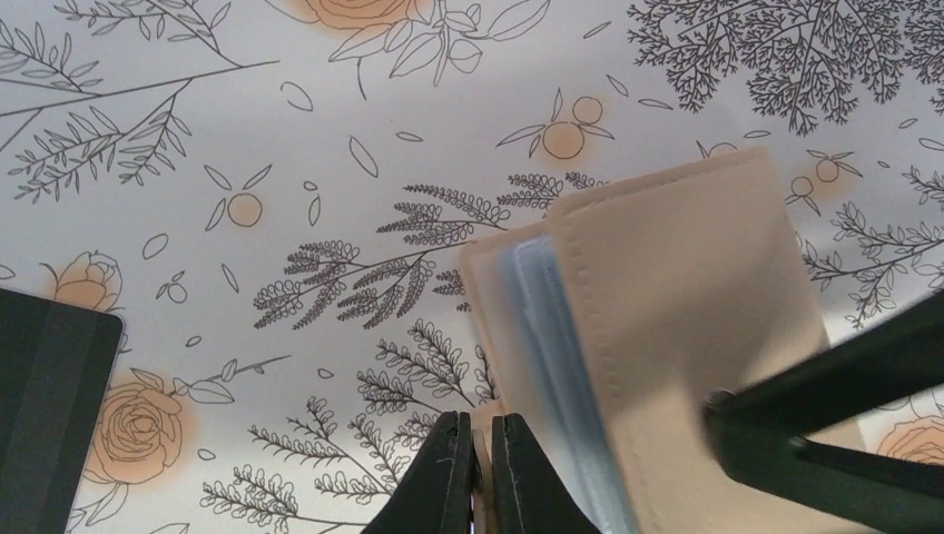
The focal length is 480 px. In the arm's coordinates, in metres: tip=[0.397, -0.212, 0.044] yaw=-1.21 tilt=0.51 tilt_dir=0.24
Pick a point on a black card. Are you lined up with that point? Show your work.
Black card: pixel (60, 338)
Going straight down, the gripper lands at: (475, 402)
Offset right in the image ~ -0.108 m
Offset up in the image ~ 0.018 m
Image right, in the arm's axes = (cos(yaw), sin(yaw)) = (cos(-1.21), sin(-1.21)) = (0.353, -0.936)
Image up, in the arm's axes = (-sin(yaw), cos(yaw)) = (0.936, 0.353)
Move = offset right * image right + offset up * image up = -0.108 * (0.353, -0.936) + 0.018 * (0.936, 0.353) = (-0.021, 0.107) m
Goal = tip + move = (0.397, -0.212) + (-0.021, 0.107) = (0.376, -0.105) m
Distance to move = sqrt((-0.021)**2 + 0.107**2) = 0.109 m
Lined up (within 0.02 m)? 0.109 >= 0.02, so no
